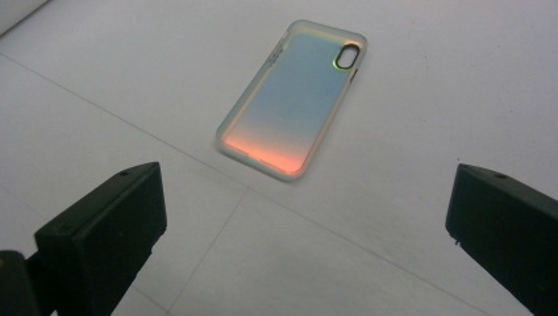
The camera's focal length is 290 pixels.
Operator: I'm curious how wide the phone case is. [meters]
Robot: 0.079 meters
